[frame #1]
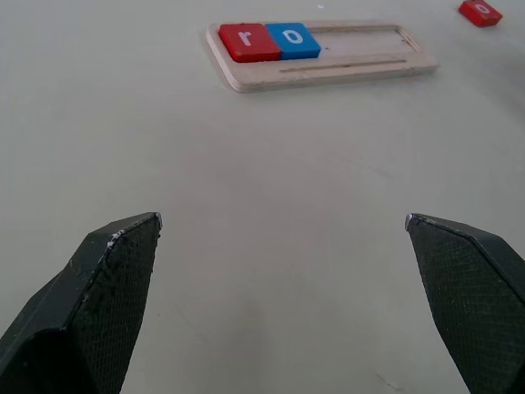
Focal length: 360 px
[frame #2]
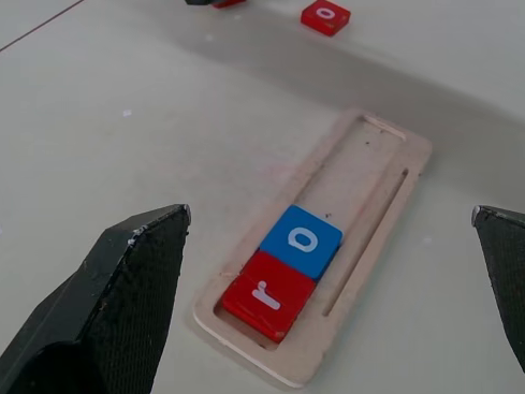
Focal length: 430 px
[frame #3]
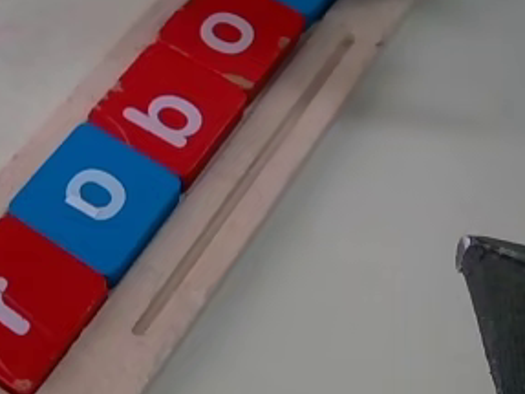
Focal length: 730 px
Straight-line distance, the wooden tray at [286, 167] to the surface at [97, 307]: 6 centimeters.
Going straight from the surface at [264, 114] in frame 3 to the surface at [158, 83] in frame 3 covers 3 centimeters.
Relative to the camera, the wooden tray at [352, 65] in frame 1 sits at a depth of 23 centimeters.
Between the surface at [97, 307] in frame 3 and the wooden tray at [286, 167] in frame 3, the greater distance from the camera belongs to the wooden tray at [286, 167] in frame 3.
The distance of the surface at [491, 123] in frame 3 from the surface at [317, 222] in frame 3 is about 6 centimeters.
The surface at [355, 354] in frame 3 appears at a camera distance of 16 centimeters.
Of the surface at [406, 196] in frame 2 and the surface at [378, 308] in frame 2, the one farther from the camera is the surface at [406, 196] in frame 2.
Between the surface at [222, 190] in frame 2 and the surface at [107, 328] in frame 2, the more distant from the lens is the surface at [222, 190] in frame 2.
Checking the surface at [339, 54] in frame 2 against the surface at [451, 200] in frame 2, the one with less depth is the surface at [451, 200] in frame 2.
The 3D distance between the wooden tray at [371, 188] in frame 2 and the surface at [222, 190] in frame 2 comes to 8 centimeters.
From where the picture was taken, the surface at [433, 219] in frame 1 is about 9 centimeters away.
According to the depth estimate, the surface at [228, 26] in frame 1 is 21 centimeters from the camera.
